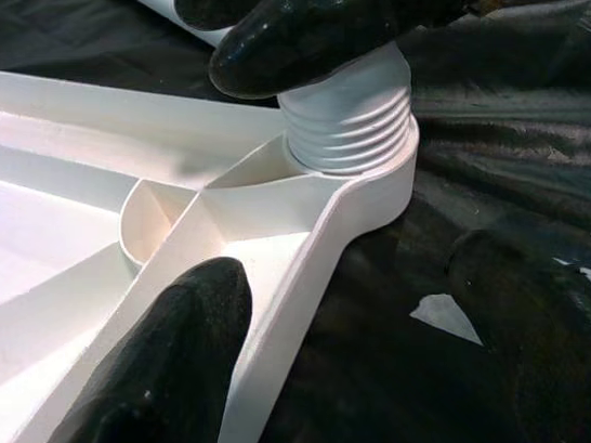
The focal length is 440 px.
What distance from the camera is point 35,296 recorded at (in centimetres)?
16.2

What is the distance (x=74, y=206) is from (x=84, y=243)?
2.6 centimetres

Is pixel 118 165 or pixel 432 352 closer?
pixel 432 352

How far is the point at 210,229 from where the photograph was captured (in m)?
0.176

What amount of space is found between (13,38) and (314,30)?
1.134 feet

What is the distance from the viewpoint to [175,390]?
0.208 ft

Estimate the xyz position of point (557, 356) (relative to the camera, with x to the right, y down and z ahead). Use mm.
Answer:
(41, 21, 67)

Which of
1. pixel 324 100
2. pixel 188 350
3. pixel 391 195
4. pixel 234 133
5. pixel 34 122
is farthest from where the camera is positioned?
pixel 34 122

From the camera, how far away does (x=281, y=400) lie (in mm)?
155

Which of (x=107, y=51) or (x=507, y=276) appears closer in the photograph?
(x=507, y=276)

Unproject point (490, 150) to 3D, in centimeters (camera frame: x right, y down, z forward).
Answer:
(9.2, -3.4, 20.2)

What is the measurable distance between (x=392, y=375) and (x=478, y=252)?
0.076 meters

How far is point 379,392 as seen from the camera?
0.495ft

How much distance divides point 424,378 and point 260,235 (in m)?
0.081

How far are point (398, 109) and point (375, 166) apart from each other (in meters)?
0.022

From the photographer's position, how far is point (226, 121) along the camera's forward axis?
20.9 cm

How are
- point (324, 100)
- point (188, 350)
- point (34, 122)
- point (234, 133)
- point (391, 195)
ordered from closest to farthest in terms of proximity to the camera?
1. point (188, 350)
2. point (324, 100)
3. point (391, 195)
4. point (234, 133)
5. point (34, 122)

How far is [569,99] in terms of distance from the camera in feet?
0.691

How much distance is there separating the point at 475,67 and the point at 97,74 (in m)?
0.241

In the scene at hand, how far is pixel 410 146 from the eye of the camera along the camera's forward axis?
16.3cm

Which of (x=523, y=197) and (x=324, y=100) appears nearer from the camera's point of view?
(x=324, y=100)

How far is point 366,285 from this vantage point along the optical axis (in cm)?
17.5

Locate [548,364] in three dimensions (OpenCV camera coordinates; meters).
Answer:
(0.041, 0.023, 0.069)
